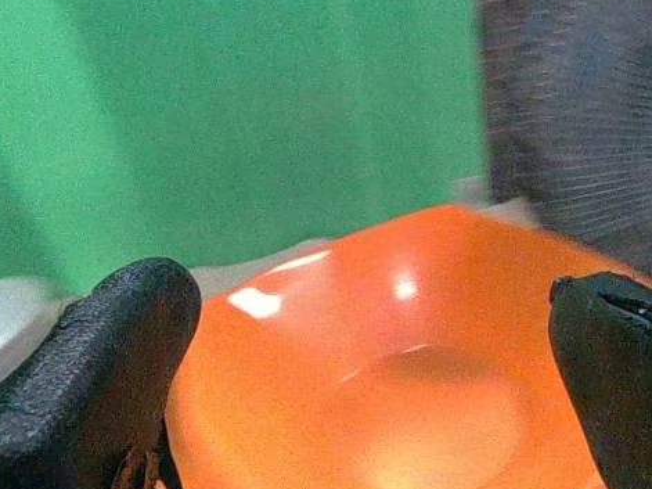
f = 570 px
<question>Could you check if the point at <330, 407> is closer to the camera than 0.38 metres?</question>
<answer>Yes.</answer>
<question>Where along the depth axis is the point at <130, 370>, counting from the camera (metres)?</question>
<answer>0.072</answer>
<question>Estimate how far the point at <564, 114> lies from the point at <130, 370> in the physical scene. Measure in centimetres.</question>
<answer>47.0</answer>
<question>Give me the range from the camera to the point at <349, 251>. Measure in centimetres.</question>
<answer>30.3</answer>
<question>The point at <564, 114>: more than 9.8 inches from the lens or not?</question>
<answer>Yes.</answer>
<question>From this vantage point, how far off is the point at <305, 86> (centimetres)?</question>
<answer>38.2</answer>
